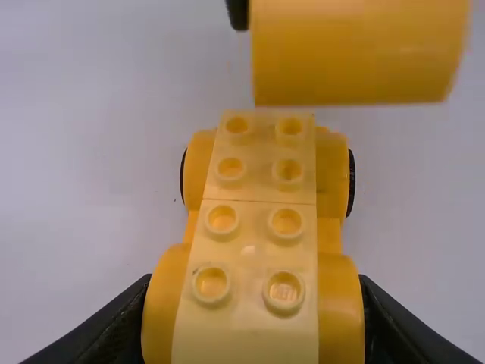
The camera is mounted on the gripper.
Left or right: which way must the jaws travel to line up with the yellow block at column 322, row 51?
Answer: right
